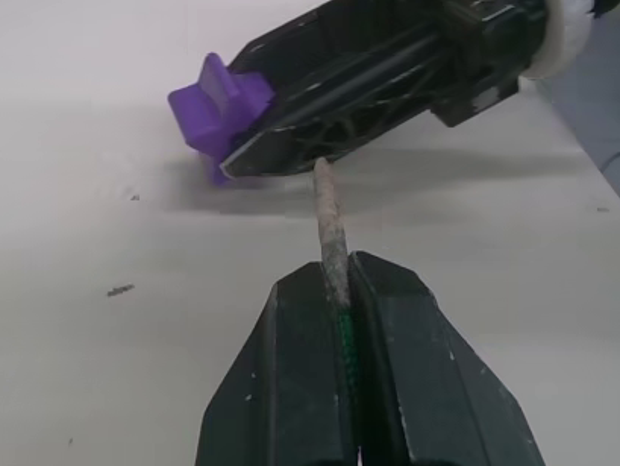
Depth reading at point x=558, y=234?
19.7 cm
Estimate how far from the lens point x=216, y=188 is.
20.4 cm
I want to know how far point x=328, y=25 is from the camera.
20.3 cm
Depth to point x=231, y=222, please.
19.1 cm
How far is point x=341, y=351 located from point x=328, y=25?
15.6 cm
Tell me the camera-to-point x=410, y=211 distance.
19.9 cm
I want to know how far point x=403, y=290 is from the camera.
7.9 cm
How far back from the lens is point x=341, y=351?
7.2 cm
